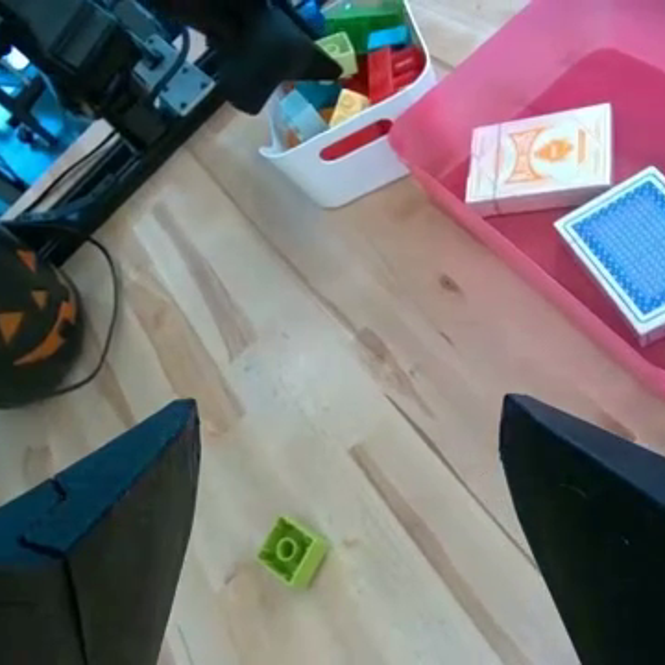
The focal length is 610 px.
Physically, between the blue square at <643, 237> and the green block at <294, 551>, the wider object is the blue square.
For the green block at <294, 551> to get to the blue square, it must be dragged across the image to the right.
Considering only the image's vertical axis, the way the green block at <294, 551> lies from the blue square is down.
